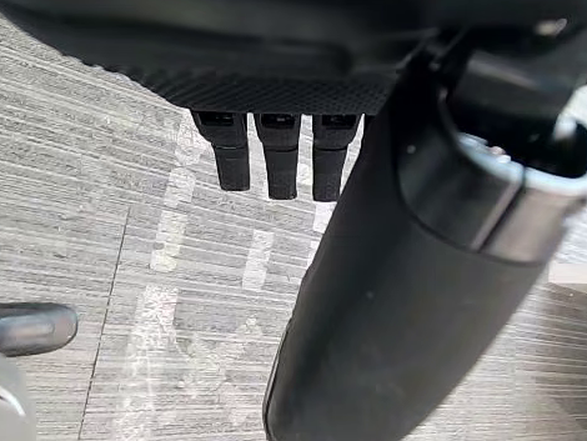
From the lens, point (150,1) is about 0.043 metres away.
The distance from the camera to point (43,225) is 0.535 metres.
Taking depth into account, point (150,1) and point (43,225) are 0.592 metres apart.
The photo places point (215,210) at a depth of 0.643 metres.
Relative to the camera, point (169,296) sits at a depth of 0.601 metres.
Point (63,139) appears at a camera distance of 0.553 metres.
